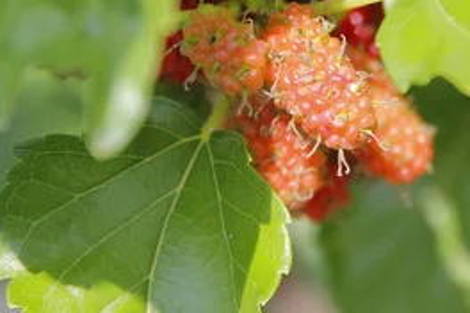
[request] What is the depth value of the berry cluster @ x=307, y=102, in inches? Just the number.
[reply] 9.7
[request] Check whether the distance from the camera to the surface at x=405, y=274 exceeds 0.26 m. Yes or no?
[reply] Yes
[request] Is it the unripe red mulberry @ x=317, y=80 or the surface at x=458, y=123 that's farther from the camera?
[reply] surface at x=458, y=123
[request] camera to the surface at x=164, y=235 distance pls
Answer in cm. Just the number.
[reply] 25.5
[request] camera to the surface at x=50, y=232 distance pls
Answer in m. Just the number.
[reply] 0.254
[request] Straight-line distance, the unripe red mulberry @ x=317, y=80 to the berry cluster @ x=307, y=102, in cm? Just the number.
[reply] 0.3
